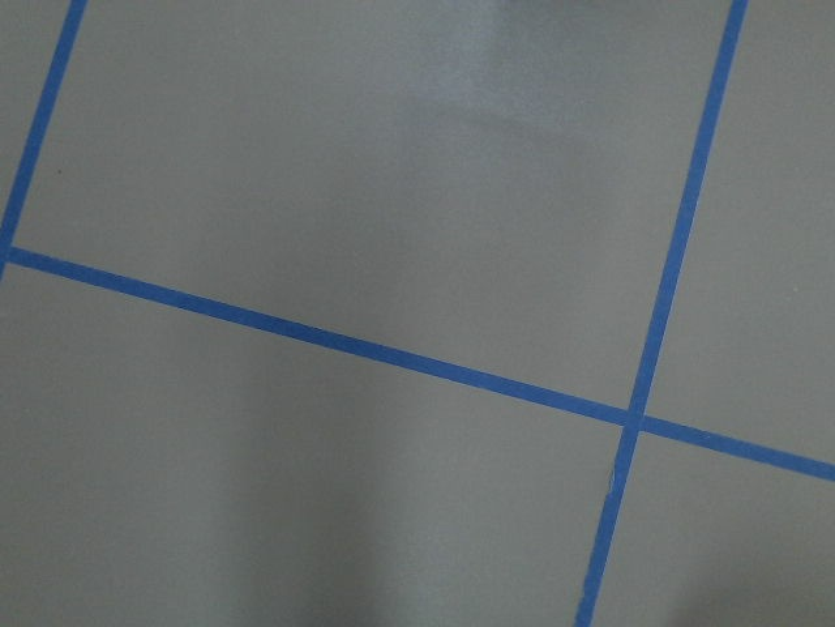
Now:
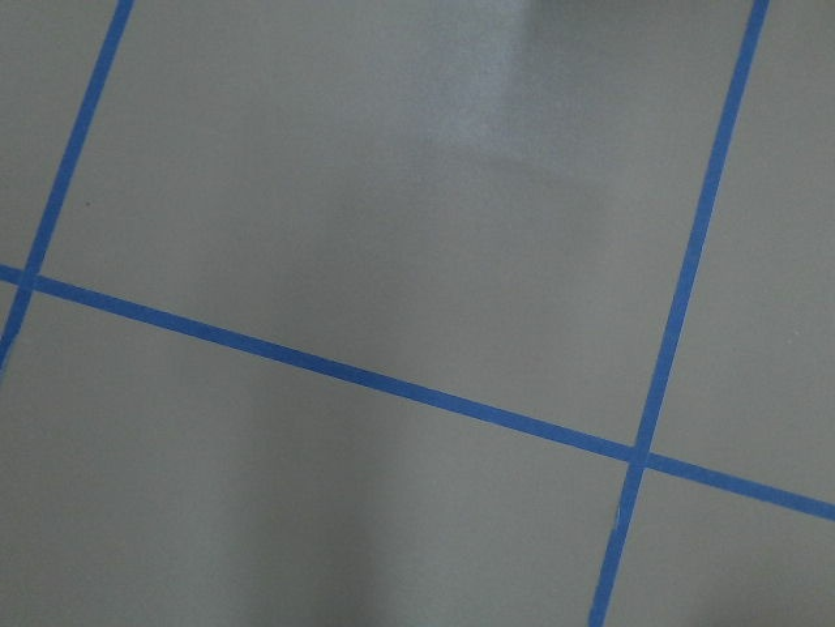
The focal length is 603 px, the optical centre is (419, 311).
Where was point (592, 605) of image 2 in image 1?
[588, 571]
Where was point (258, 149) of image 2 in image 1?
[234, 111]
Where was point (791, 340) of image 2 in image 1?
[789, 297]
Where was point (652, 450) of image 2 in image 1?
[647, 412]
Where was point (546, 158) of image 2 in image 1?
[533, 114]
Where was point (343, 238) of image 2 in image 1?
[325, 201]
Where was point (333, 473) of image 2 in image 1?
[320, 443]
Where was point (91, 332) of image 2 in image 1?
[68, 304]
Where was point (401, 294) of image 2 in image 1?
[385, 258]
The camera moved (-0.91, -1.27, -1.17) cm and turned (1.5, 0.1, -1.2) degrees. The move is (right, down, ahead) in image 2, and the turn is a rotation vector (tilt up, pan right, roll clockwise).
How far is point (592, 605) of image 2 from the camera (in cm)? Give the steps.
In image 1: (588, 571)
Lens distortion: small
With the camera's turn undone = (588, 571) rotated by (-1.5, -0.1, 1.2) degrees = (583, 593)
Disparity in y = 593 - 605 = -12 px
Pixels from centre = 593 - 311 = 282 px
Depth = (focal length * move down - pixels from centre * move ahead) / disparity = (603 * (-1.27) - 282 * (-1.17)) / (-12) = (-765.81 - (-329.94)) / (-12) = -435.87 / (-12) = 36.3 cm
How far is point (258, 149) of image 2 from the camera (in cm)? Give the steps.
In image 1: (234, 111)
Lens distortion: small
With the camera's turn undone = (234, 111) rotated by (-1.5, -0.1, 1.2) degrees = (238, 124)
Disparity in y = 124 - 149 = -25 px
Pixels from centre = 124 - 311 = -187 px
Depth = (focal length * move down - pixels from centre * move ahead) / disparity = (603 * (-1.27) - (-187) * (-1.17)) / (-25) = (-765.81 - 218.79) / (-25) = -984.6 / (-25) = 39.4 cm
